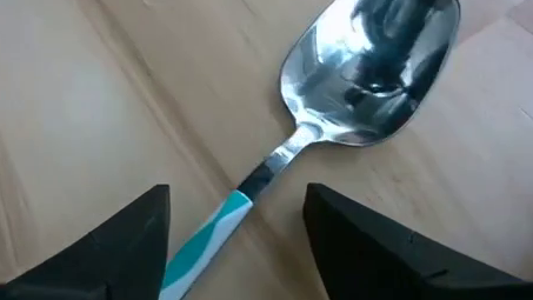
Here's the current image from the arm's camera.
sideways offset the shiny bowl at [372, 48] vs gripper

3.2 cm right

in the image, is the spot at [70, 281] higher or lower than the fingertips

lower

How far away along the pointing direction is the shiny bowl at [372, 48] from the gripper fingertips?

~0.6 cm

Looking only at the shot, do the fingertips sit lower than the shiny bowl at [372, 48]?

yes

